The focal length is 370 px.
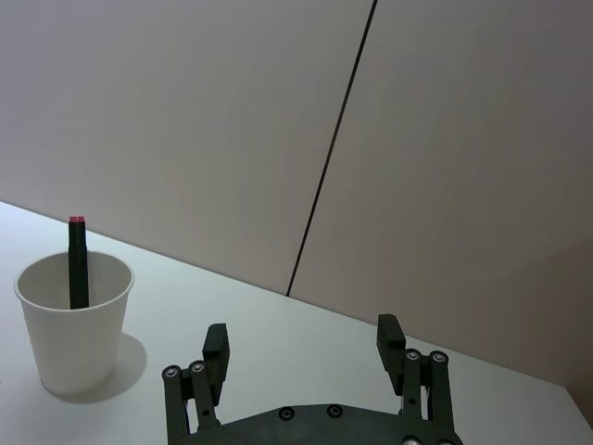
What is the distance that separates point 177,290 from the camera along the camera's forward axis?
48.1 centimetres

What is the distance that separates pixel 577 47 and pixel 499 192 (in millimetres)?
149

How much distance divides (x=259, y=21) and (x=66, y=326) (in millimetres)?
349

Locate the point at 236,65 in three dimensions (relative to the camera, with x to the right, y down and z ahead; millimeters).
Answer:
(-67, -182, 419)

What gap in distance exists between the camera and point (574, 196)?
1.263ft

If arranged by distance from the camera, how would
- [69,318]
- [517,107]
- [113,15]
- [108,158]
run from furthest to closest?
1. [108,158]
2. [113,15]
3. [517,107]
4. [69,318]

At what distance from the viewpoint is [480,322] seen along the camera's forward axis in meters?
0.47

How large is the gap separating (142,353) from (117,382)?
39mm

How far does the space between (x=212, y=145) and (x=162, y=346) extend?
24.6 centimetres

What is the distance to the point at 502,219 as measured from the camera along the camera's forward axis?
413 mm

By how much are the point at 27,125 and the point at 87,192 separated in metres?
0.12

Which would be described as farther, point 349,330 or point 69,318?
point 349,330

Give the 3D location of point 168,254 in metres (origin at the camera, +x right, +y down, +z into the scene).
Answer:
(-0.188, 0.047, 0.542)

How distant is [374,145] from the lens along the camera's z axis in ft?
1.37

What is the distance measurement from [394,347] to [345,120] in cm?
31.1

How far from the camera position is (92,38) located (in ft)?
1.47

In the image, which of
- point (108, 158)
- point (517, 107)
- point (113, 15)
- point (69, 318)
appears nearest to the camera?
point (69, 318)

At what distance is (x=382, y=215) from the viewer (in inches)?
17.59

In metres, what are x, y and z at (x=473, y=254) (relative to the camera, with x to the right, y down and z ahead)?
(0.216, 0.038, 0.437)

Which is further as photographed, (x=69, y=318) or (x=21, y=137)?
(x=21, y=137)

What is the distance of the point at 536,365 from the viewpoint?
47.5 cm

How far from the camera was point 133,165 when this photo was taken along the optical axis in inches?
19.78

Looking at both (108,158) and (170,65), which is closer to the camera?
(170,65)
